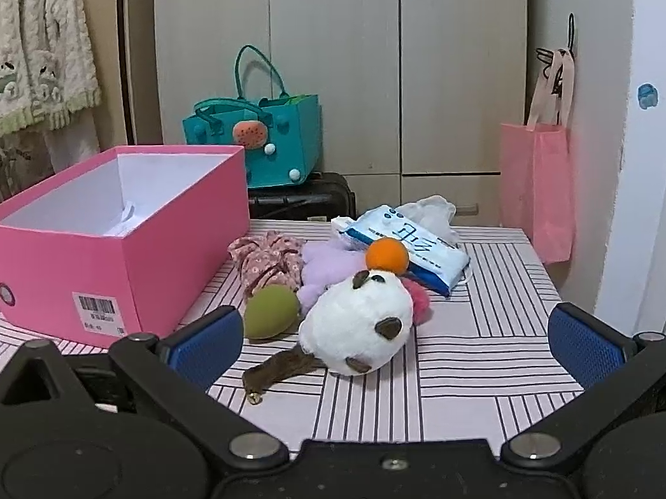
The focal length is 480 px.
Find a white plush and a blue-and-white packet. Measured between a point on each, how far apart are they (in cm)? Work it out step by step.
White plush: at (358, 324), depth ≈ 31.1 cm
Blue-and-white packet: at (414, 249), depth ≈ 46.7 cm
Offset across the image ≈ 5.7 cm
Depth offset = 46.7 - 31.1 = 15.6 cm
Straight-line distance = sqrt(offset across the image^2 + depth offset^2) = sqrt(5.7^2 + 15.6^2) = 16.6 cm
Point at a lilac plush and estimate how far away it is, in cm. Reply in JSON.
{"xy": [330, 263], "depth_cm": 44.2}
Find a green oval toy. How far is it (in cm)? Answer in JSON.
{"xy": [270, 316], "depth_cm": 37.1}
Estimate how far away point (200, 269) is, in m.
0.437
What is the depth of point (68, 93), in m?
1.132
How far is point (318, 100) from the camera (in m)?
1.199
